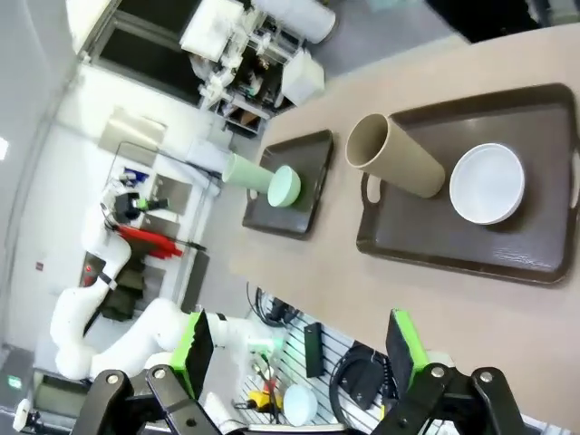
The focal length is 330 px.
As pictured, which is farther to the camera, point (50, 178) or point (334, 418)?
point (50, 178)

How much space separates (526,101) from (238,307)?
2.85 m

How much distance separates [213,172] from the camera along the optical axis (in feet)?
13.68

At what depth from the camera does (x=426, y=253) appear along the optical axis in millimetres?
500

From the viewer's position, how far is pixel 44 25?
5.741ft

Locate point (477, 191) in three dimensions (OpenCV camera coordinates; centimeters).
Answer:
(27.6, -4.9, 43.5)

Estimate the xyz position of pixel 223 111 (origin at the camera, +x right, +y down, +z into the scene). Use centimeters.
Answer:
(-74.2, -122.4, 338.7)

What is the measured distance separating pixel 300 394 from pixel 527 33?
3.170 feet

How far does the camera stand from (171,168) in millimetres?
3895

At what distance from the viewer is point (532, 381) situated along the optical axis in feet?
0.97

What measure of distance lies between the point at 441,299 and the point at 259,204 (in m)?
0.72

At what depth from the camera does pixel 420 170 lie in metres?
0.46

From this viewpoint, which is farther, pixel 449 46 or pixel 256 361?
pixel 449 46

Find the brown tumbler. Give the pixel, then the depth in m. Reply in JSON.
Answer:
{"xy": [394, 159], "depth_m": 0.430}

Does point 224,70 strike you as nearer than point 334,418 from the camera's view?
No

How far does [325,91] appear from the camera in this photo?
2660 mm

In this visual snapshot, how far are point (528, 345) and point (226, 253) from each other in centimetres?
339.5

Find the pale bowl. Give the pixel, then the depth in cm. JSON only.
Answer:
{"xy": [488, 184], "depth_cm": 42.4}

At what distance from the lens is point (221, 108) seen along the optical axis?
3438 millimetres
